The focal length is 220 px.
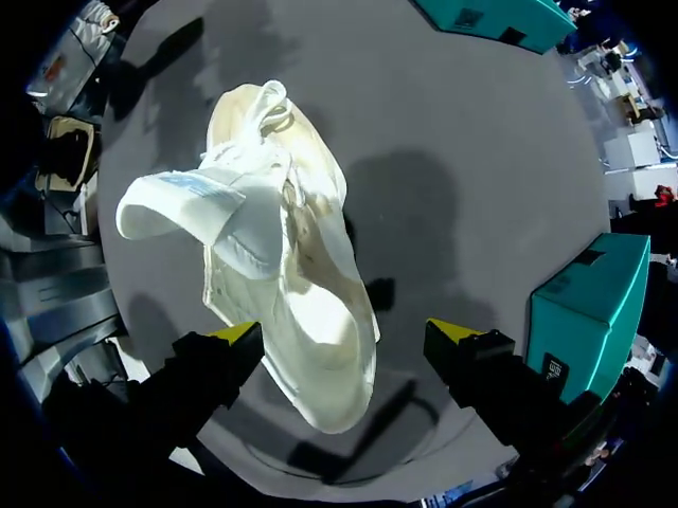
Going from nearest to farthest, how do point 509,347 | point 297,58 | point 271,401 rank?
point 509,347, point 297,58, point 271,401

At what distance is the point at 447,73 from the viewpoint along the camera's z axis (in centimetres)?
20.0

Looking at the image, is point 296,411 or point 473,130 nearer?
point 473,130

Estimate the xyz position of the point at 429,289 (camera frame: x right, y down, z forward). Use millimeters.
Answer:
(90, 48, 220)

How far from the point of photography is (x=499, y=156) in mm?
208

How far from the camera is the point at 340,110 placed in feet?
0.672

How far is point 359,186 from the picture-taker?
211 millimetres

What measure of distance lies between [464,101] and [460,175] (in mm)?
102

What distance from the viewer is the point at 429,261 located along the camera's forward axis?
0.217 m

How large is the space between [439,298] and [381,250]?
0.084 metres

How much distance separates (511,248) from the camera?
0.217 metres

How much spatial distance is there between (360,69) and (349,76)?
0.019 m

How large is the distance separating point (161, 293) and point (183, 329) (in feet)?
0.183

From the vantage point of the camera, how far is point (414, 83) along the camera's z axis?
202 millimetres

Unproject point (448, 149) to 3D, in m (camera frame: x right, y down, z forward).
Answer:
(0.113, -0.101, 0.208)

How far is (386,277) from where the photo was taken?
0.716 ft

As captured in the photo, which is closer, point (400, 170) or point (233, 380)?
point (233, 380)

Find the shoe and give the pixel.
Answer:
(291, 275)
